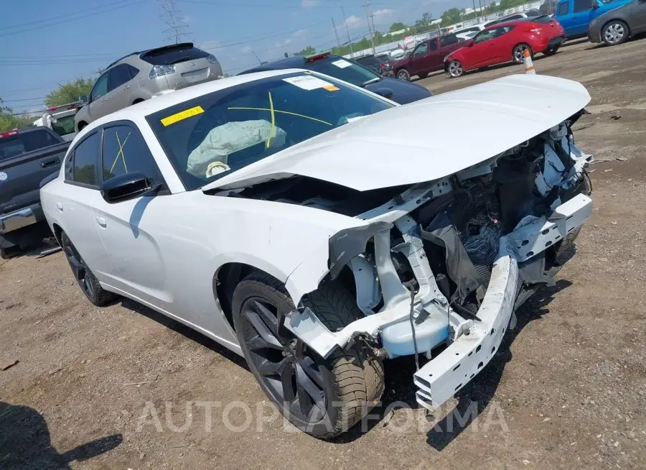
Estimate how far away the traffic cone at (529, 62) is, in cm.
388.7
